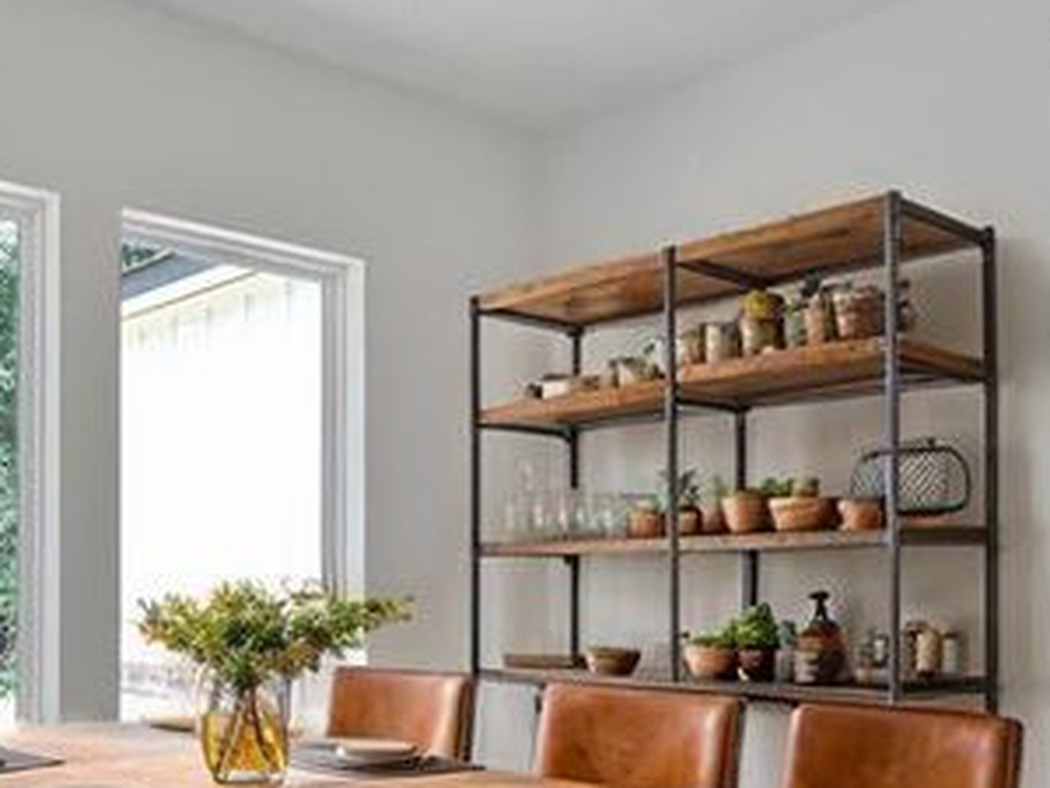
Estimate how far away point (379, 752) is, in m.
2.609
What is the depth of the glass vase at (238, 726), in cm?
236.3
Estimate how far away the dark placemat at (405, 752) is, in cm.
260.9
